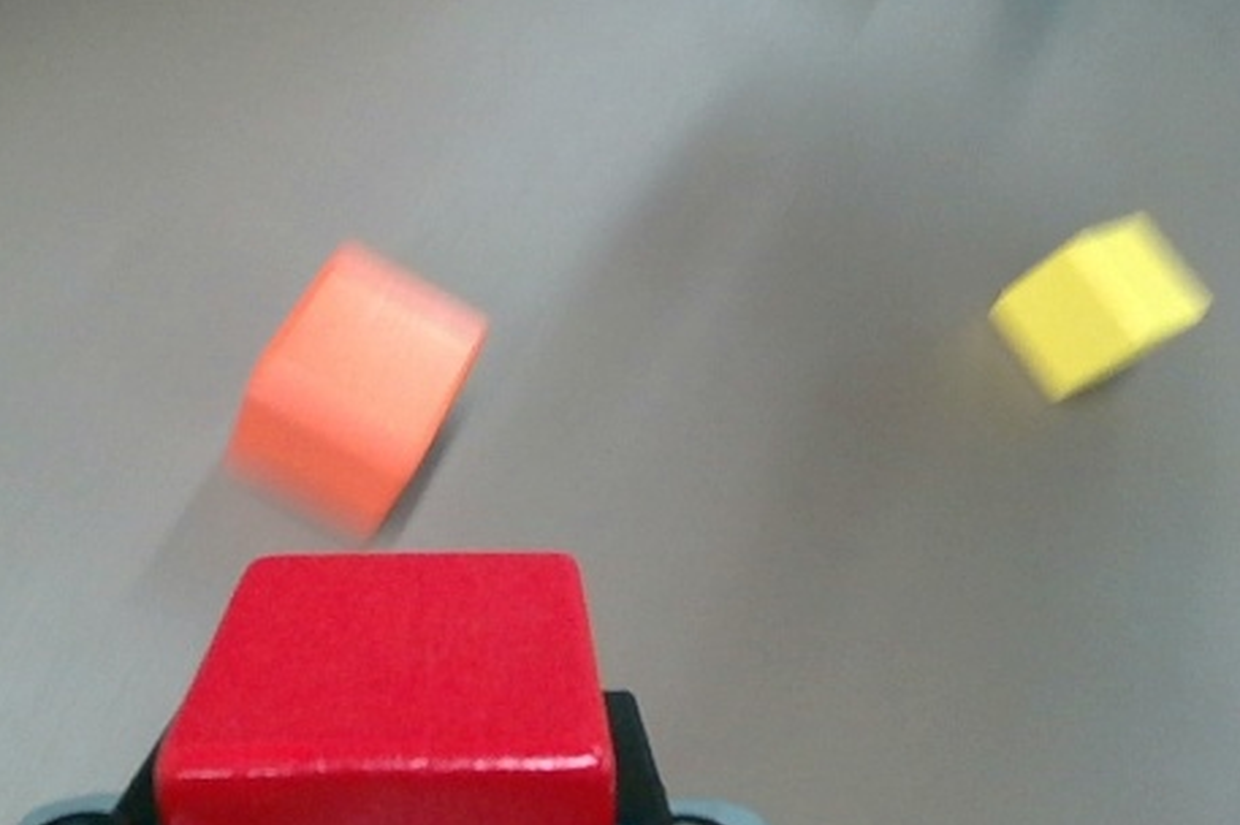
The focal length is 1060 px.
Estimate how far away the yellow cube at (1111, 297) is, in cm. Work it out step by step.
Physical span ≈ 7.7 cm
Edge pixels: (1022, 363), (1173, 252)
Span in pixels = √((1173 - 1022)² + (363 - 252)²) = 187 px
Distance = focal length · physical span / span in pixels = 1060 · 7.7 / 187 = 43.6 cm
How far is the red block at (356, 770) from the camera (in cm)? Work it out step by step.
Physical span ≈ 4.7 cm
Edge pixels: (158, 770), (611, 770)
Span in pixels = 611 - 158 = 453 px
Distance = focal length · physical span / span in pixels = 1060 · 4.7 / 453 = 11.0 cm
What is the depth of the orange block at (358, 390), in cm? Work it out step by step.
Physical span ≈ 5.2 cm
Edge pixels: (272, 342), (435, 434)
Span in pixels = √((435 - 272)² + (434 - 342)²) = 187 px
Distance = focal length · physical span / span in pixels = 1060 · 5.2 / 187 = 29.5 cm
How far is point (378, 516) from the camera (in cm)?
30.7
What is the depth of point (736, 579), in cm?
34.8
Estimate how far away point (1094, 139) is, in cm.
57.2
